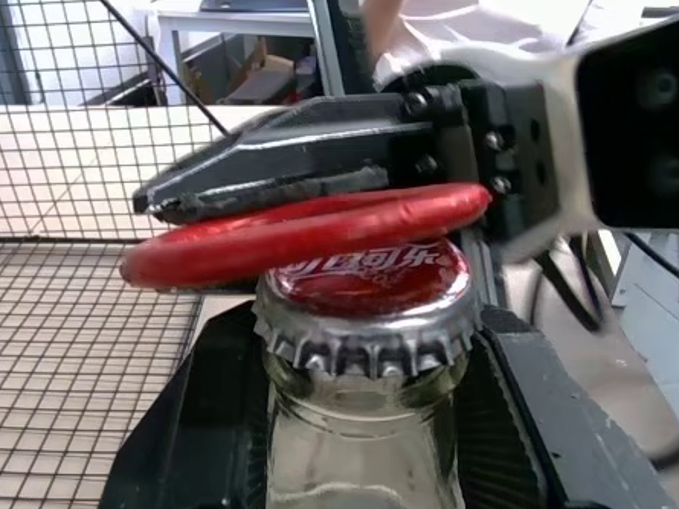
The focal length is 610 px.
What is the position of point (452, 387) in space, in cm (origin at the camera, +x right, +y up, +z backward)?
(1.4, -1.7, -7.6)

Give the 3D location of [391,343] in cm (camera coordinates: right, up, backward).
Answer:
(0.6, -1.0, -6.7)

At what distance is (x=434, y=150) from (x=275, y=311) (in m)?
0.071

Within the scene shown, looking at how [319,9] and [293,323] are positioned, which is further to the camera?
[319,9]

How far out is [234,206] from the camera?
85 millimetres

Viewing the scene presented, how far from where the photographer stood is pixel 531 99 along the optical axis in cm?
13.6

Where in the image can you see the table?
(254, 22)

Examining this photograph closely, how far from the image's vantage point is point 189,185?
0.265 ft

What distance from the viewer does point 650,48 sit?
0.120m

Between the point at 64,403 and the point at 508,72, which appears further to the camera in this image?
the point at 64,403

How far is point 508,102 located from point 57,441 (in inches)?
9.40

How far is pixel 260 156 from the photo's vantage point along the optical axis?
0.088 meters

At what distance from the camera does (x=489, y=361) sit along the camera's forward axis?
7.5 cm

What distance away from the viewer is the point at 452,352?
0.233 feet

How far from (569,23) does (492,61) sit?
35.79 inches

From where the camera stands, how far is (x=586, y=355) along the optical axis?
316 millimetres

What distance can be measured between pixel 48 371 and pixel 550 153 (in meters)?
0.269

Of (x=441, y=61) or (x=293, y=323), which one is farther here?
(x=441, y=61)
